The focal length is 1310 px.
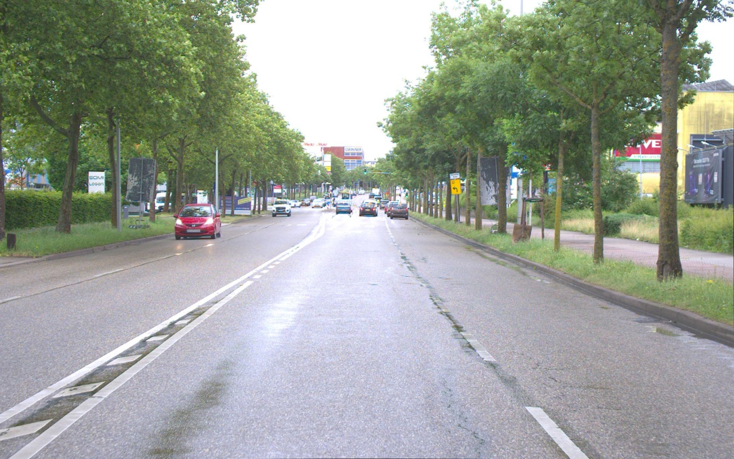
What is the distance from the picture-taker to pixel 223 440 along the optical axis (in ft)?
27.6

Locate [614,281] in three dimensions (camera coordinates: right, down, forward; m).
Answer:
(4.87, 1.10, 25.51)

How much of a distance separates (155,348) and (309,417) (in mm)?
4200

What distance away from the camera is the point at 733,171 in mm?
78166

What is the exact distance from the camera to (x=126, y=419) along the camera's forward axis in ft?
30.0

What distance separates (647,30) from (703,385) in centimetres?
1762

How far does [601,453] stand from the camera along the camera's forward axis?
27.1 feet

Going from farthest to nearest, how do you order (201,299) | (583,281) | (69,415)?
(583,281), (201,299), (69,415)

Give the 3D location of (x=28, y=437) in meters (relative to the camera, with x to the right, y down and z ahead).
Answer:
(-2.13, 1.34, 8.30)

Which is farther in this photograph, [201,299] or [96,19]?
[96,19]

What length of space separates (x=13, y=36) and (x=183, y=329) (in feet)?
71.5

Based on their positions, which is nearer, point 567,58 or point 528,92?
point 567,58

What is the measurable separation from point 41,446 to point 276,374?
3832 millimetres

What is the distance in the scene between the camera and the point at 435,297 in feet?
70.6

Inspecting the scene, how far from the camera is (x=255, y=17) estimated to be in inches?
1926

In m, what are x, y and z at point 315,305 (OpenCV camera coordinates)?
(-0.71, 1.16, 18.95)

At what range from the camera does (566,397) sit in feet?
35.3

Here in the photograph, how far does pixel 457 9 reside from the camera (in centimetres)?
6059

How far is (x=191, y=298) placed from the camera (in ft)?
64.9

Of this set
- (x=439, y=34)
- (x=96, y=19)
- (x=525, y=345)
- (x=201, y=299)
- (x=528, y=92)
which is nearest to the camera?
(x=525, y=345)

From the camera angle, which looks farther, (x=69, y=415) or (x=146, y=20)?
(x=146, y=20)

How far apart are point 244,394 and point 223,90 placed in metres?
38.0

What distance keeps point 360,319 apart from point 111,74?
23.2 m
